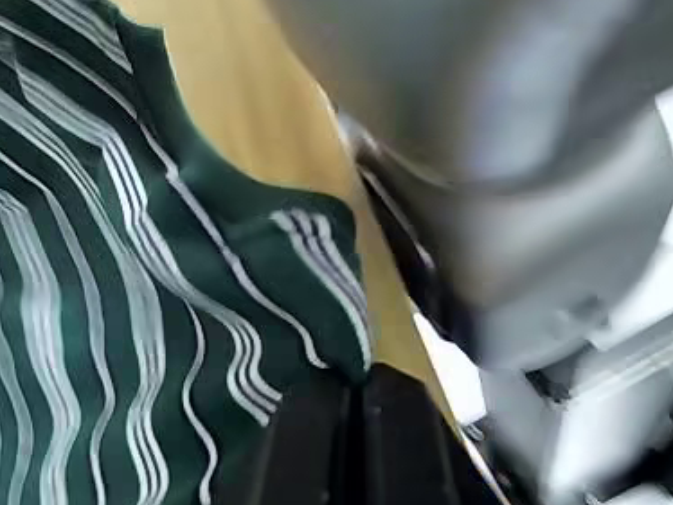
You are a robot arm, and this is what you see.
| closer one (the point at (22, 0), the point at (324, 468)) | The point at (324, 468) |
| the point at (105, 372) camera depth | 153 millimeters |
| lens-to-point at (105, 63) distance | 184 millimeters |
